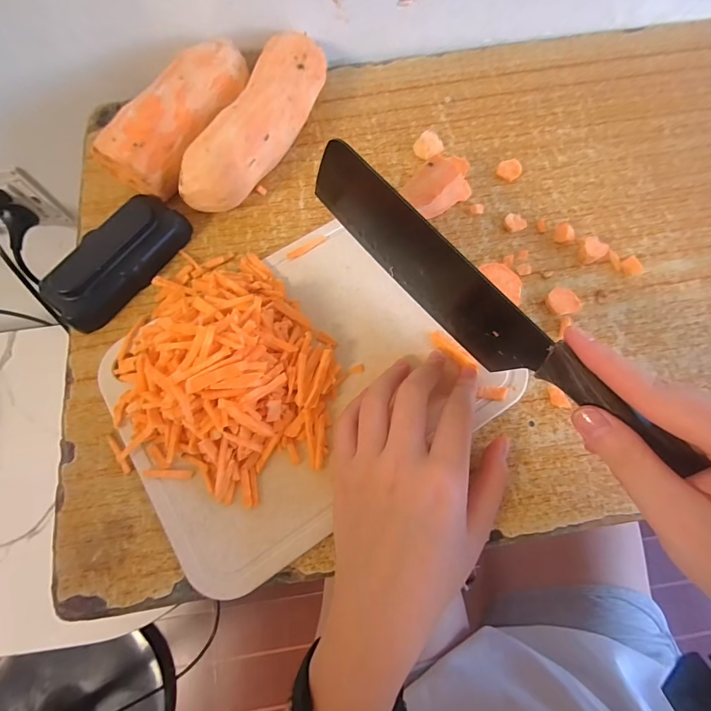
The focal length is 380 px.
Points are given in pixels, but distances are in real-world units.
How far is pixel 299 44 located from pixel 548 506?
348mm

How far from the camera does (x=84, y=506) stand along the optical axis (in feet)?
0.727

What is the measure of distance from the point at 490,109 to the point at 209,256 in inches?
9.80

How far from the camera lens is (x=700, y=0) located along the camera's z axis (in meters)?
0.308

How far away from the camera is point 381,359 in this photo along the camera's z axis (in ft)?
0.828

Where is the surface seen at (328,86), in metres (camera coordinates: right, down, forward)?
(-0.022, -0.219, 0.312)

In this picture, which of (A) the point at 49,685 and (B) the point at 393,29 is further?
(A) the point at 49,685

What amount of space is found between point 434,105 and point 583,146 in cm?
12.0

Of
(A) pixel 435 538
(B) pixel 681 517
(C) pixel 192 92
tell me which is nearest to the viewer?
(B) pixel 681 517

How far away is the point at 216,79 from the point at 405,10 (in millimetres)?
154

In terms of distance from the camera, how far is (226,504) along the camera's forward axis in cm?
22.2

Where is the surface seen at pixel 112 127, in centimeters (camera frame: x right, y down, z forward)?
(-14.7, -13.8, 23.2)

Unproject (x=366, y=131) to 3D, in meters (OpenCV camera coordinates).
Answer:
(0.009, -0.178, 0.305)

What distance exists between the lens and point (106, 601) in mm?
206

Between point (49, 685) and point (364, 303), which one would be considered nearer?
point (364, 303)

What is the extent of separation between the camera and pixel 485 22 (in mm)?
305

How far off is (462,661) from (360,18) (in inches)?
20.37

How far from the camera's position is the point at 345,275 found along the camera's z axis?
0.880 ft

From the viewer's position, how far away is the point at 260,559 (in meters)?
0.214

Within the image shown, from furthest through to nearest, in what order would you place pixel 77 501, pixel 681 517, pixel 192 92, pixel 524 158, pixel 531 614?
1. pixel 531 614
2. pixel 524 158
3. pixel 192 92
4. pixel 77 501
5. pixel 681 517

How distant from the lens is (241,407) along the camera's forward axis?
20.7 cm

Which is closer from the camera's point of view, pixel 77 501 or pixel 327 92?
pixel 77 501

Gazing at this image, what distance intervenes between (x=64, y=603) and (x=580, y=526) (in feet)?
0.945
